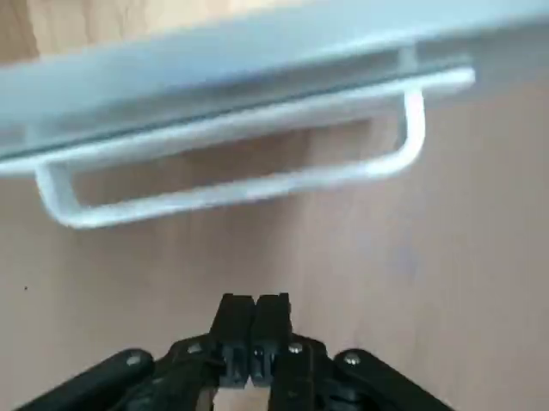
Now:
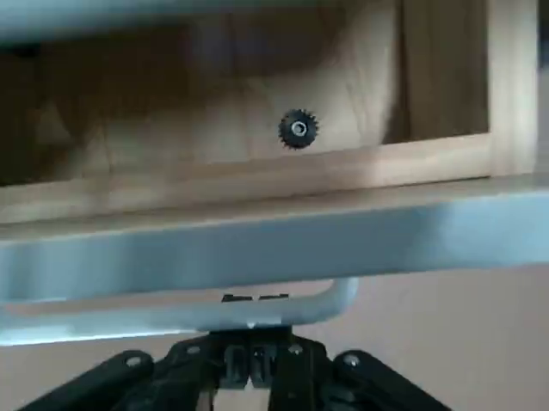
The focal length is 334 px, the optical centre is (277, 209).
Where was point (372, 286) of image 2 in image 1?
[399, 180]
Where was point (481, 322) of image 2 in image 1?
[514, 208]
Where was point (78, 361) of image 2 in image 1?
[109, 284]
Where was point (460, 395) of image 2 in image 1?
[498, 287]
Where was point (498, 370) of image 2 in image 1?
[536, 257]
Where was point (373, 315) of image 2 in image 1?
[403, 210]
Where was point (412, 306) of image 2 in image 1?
[442, 197]
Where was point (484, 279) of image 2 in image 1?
[514, 163]
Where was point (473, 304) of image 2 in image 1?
[505, 190]
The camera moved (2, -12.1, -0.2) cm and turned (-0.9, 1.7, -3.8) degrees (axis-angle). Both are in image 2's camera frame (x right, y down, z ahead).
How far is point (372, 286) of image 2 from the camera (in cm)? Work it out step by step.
Same point in image 1: (399, 180)
Lens distortion: small
With the camera's turn undone = (399, 180) rotated by (0.9, -1.7, 3.8) degrees = (390, 183)
Parallax in y = 183 − 286 = -103 px
Pixels from centre = 183 − 209 = -26 px
Depth = (focal length × move down − pixels from centre × move ahead) ÷ parallax = (334 × (-12.1) − (-26) × (-0.2)) ÷ (-103) = (-4041.4 − 5.2) ÷ (-103) = -4046.6 ÷ (-103) = 39.3 cm
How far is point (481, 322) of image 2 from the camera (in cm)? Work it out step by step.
Same point in image 1: (514, 208)
Lens distortion: small
With the camera's turn undone = (514, 208) rotated by (0.9, -1.7, 3.8) degrees = (499, 218)
Parallax in y = 218 − 322 = -104 px
Pixels from centre = 218 − 209 = 9 px
Depth = (focal length × move down − pixels from centre × move ahead) ÷ parallax = (334 × (-12.1) − 9 × (-0.2)) ÷ (-104) = (-4041.4 − (-1.8)) ÷ (-104) = -4039.6 ÷ (-104) = 38.8 cm
